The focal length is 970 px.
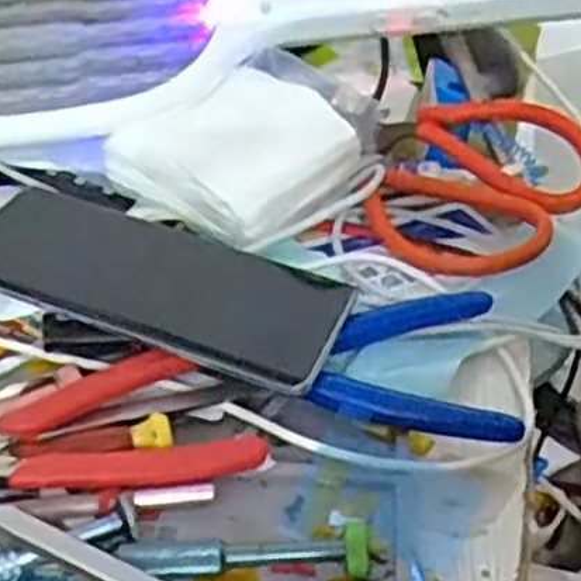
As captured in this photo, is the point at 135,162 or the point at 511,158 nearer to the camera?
the point at 135,162

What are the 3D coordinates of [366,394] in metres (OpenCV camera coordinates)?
(0.029, 0.040, 0.371)

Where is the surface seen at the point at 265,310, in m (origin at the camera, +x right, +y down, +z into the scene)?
(-0.011, 0.009, 0.435)

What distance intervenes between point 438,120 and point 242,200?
0.120 m

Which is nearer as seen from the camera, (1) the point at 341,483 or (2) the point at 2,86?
(1) the point at 341,483

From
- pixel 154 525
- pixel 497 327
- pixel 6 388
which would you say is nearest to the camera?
pixel 154 525

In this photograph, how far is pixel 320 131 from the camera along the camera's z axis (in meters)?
0.486

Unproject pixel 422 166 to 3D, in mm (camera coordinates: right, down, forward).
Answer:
(70, -65, 523)

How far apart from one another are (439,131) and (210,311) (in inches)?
6.14

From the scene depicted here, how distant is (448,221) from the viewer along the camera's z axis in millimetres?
497

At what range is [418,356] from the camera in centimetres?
40.0

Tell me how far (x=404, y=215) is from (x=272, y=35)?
11.5cm

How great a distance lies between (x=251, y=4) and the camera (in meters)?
0.507

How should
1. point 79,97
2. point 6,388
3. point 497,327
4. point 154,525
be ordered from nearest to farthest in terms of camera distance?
point 154,525, point 6,388, point 497,327, point 79,97

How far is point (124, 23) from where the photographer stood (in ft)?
1.732

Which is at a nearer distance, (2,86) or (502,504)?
(502,504)

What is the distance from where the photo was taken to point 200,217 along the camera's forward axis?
0.450 metres

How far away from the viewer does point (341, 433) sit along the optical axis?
0.373 m

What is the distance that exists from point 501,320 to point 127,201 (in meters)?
0.185

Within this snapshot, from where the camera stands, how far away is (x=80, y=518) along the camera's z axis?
330mm

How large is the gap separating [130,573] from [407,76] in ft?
1.232

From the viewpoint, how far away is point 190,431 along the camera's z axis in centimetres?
37.3

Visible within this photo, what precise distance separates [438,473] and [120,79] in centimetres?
26.4
